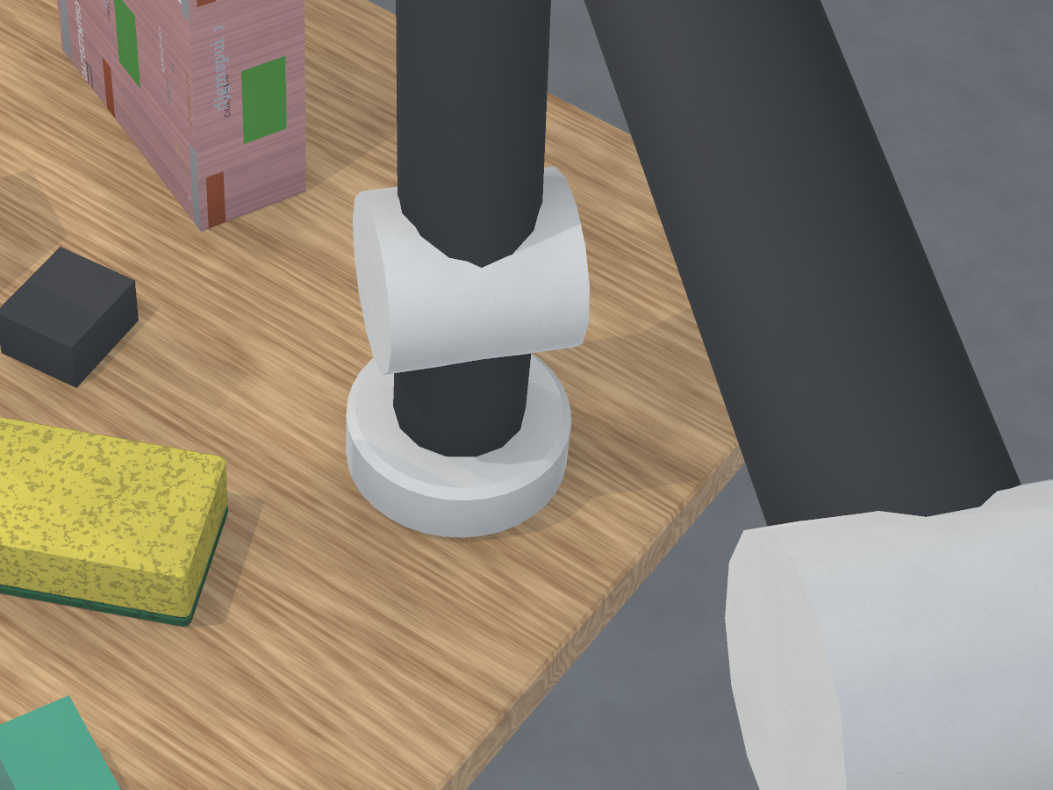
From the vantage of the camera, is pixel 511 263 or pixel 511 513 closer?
pixel 511 263

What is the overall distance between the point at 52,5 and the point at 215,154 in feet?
0.677

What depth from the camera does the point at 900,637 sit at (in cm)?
50.1

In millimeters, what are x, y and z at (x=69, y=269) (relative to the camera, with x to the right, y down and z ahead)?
(-221, -61, 1112)

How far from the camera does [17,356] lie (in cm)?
110.6

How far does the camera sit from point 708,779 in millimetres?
1815

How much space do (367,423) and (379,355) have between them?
6.6 centimetres

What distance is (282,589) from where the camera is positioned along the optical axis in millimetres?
1029

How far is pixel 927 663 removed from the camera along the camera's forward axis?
0.501 metres

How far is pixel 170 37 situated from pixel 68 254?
11.7 cm

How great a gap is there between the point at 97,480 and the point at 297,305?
0.568 feet

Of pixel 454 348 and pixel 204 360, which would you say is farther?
pixel 204 360

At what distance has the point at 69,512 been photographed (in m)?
1.001

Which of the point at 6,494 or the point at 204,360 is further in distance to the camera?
the point at 204,360

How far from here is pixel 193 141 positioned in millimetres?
1131

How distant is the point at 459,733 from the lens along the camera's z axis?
3.231ft

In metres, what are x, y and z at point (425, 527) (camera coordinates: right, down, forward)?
(-0.046, 0.061, 1.048)
